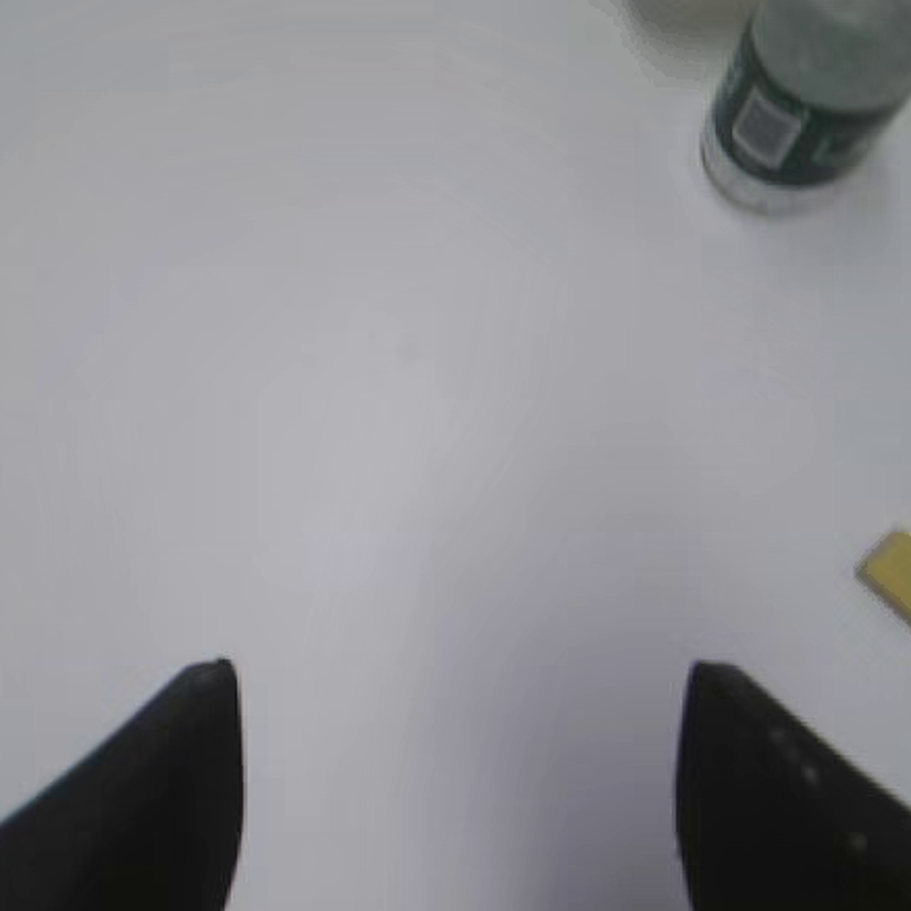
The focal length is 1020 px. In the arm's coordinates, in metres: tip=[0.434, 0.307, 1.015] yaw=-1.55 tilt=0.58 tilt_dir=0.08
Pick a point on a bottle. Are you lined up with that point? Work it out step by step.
Bottle: pixel (820, 73)
Spot straight below the gripper: (469, 708)
Error right in the image: about 0.105 m
Error up in the image: about 0.189 m
Image right, in the arm's axes = (cos(yaw), sin(yaw)) = (cos(-1.55), sin(-1.55)) = (0.021, -1.000)
Image up, in the arm's axes = (-sin(yaw), cos(yaw)) = (1.000, 0.021)
Move = error right * image right + error up * image up = 0.105 * (0.021, -1.000) + 0.189 * (1.000, 0.021) = (0.191, -0.101) m
New position = tip + move = (0.434, 0.307) + (0.191, -0.101) = (0.625, 0.206) m
Length of the move = sqrt(0.191^2 + (-0.101)^2) = 0.216 m
Lined up (within 0.02 m)? 0.216 >= 0.02, so no
